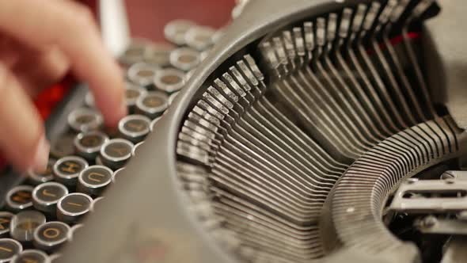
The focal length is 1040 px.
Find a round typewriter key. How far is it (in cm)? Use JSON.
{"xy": [51, 235], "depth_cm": 38.0}
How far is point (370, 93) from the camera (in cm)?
40.1
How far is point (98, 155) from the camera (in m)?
0.42
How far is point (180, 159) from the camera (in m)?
0.35
